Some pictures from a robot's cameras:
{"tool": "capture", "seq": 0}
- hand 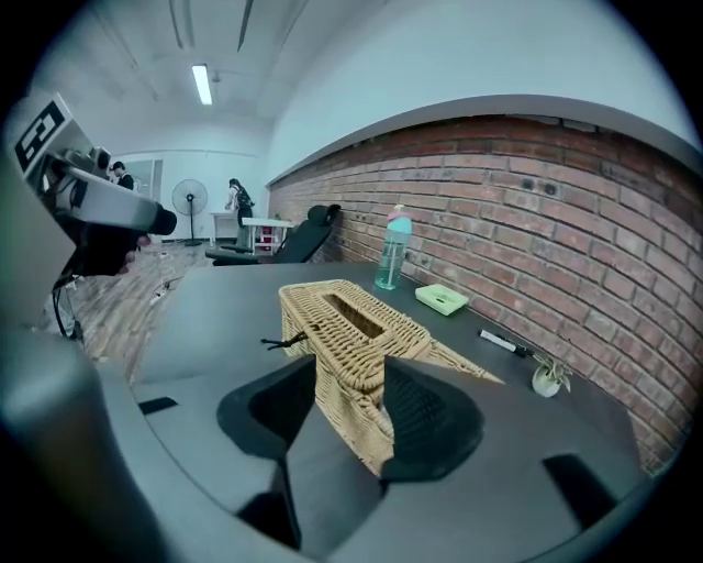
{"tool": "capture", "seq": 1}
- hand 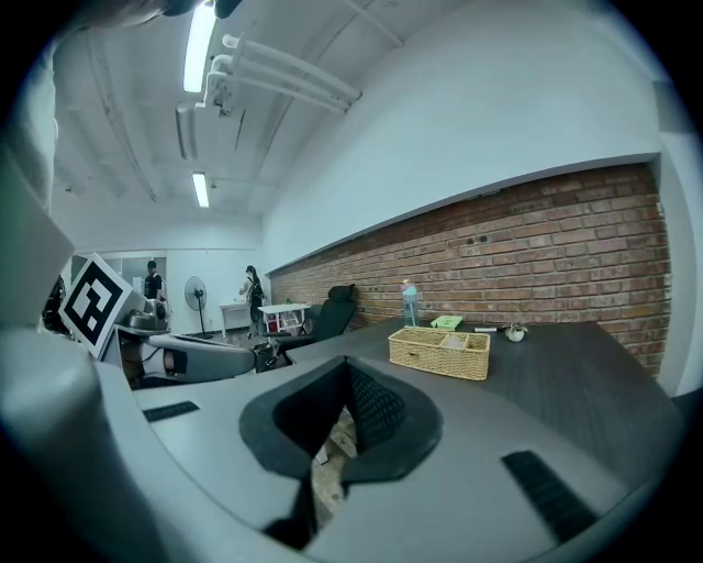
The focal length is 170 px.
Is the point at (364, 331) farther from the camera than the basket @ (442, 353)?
yes
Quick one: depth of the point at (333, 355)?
64 cm
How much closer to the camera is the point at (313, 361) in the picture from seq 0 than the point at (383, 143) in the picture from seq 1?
92 cm
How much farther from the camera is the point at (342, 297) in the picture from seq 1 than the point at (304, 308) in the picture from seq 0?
128 cm
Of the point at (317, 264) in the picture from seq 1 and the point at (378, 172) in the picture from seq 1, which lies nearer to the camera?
the point at (378, 172) in the picture from seq 1
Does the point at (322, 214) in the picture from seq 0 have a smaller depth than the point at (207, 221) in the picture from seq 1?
yes
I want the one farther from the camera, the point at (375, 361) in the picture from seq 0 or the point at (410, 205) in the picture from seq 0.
the point at (410, 205) in the picture from seq 0
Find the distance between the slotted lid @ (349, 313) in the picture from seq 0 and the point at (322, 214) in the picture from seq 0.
96 cm
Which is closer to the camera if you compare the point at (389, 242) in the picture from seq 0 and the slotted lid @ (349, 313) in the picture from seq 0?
the slotted lid @ (349, 313) in the picture from seq 0
